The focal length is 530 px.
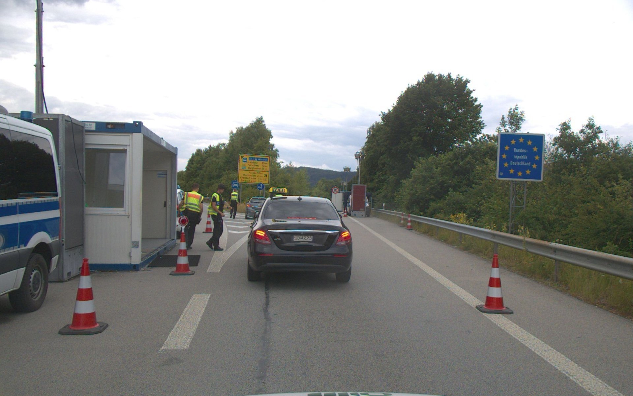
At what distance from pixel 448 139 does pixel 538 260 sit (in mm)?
34724

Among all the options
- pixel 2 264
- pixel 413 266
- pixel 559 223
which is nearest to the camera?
pixel 2 264

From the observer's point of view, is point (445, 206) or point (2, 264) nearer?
point (2, 264)

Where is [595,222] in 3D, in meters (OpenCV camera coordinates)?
(6.43, 0.62, 12.49)

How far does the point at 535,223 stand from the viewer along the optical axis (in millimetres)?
16901

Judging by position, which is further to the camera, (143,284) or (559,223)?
(559,223)

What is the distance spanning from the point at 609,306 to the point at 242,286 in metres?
5.70

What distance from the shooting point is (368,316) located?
6.94 m

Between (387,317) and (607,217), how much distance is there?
836 centimetres

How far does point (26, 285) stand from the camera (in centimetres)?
641

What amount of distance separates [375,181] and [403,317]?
56.5 m

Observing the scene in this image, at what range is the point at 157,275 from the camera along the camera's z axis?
10.0 meters

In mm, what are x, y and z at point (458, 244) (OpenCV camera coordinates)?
(4646, 1616, 18057)

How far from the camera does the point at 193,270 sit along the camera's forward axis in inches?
404

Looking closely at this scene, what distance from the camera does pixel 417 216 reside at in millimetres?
27059

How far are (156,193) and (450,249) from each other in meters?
9.15

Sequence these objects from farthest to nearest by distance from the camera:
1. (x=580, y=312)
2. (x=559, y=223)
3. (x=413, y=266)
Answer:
(x=559, y=223) > (x=413, y=266) > (x=580, y=312)

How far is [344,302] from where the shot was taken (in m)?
7.88

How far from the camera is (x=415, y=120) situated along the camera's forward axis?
45.6 meters

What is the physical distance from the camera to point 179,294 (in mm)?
8058

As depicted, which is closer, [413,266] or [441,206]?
[413,266]

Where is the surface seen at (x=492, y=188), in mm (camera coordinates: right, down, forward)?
(7662, -247, 23888)

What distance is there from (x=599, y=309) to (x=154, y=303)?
20.7 ft
